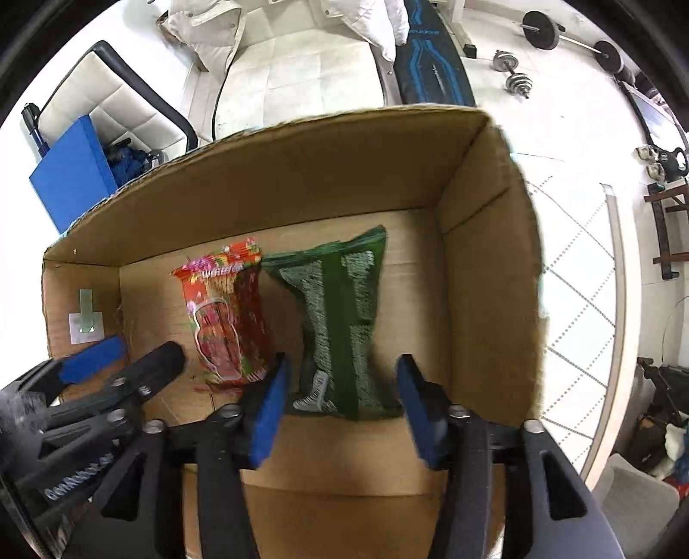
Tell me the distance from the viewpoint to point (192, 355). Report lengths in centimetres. Estimated at 20.3 cm.
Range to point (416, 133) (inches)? Depth: 3.6 in.
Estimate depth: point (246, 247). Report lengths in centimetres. 16.7 cm.
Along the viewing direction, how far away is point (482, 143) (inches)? That's 3.2 in.
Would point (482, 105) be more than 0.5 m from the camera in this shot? Yes
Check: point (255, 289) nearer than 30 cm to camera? Yes
